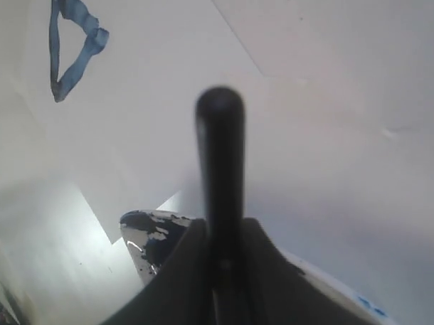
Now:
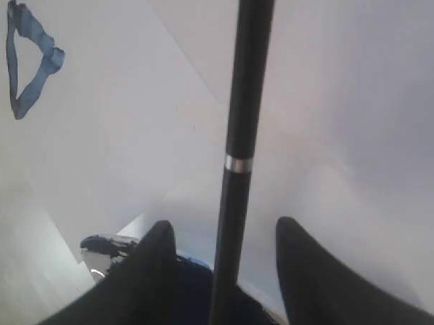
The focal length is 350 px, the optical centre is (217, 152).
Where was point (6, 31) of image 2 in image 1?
[50, 14]
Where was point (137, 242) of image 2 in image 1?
[178, 215]
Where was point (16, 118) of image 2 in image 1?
[56, 101]
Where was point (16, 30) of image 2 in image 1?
[59, 12]
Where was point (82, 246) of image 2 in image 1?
[121, 221]
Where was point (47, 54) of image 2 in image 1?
[90, 35]
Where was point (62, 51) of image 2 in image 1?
[107, 31]
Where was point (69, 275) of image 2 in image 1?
[101, 255]
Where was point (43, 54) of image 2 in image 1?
[86, 35]
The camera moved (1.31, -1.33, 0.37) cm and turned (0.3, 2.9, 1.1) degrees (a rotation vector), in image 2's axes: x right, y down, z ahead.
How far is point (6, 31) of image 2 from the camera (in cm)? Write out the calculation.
In image 1: (50, 14)
Lens distortion: small
With the camera's turn undone = (50, 14) rotated by (-0.3, -2.9, -1.1) degrees = (25, 16)
Shift in x = 25 - 6 = 19 px
Pixels from centre = 25 - 217 = -192 px
Depth = (focal length * move right - pixels from centre * move ahead) / shift = (350 * 1.31 - (-192) * 0.37) / 19 = (458.5 - (-71.04)) / 19 = 529.54 / 19 = 27.9 cm
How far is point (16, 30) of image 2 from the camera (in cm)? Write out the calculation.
In image 1: (59, 12)
Lens distortion: small
With the camera's turn undone = (59, 12) rotated by (-0.3, -2.9, -1.1) degrees = (35, 14)
Shift in x = 35 - 16 = 19 px
Pixels from centre = 35 - 217 = -182 px
Depth = (focal length * move right - pixels from centre * move ahead) / shift = (350 * 1.31 - (-182) * 0.37) / 19 = (458.5 - (-67.34)) / 19 = 525.84 / 19 = 27.7 cm
